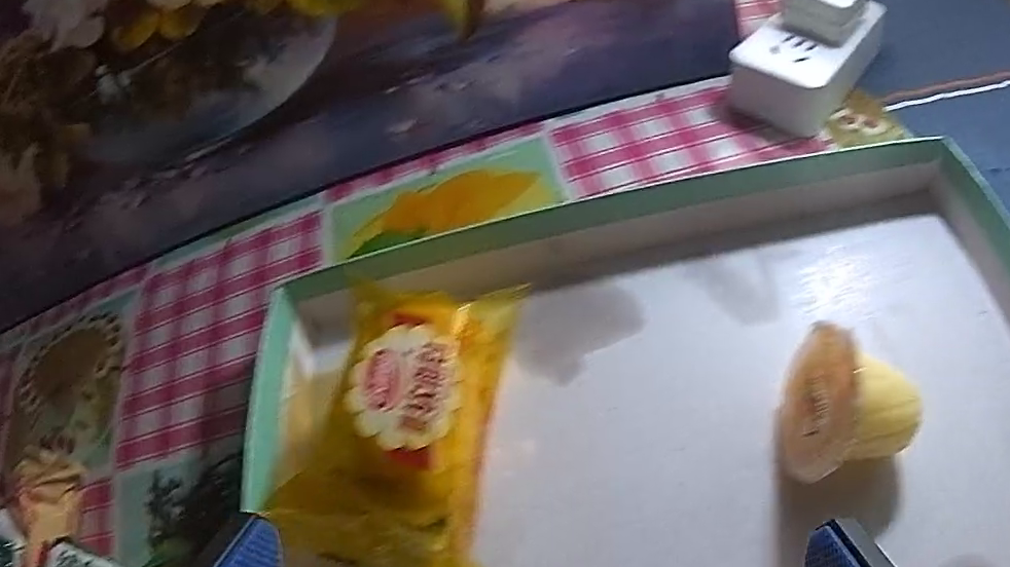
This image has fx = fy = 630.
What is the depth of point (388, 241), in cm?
28.9
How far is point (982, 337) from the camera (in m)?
0.199
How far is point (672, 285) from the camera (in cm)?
24.1
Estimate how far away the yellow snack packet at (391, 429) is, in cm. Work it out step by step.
Physical size ≈ 8.9 cm
Opposite edges: (373, 566), (410, 294)
Size in the image = sqrt((410 - 373)^2 + (566 - 294)^2) = 275 px
Depth = focal length * physical size / size in the image = 630 * 8.9 / 275 = 20.4 cm
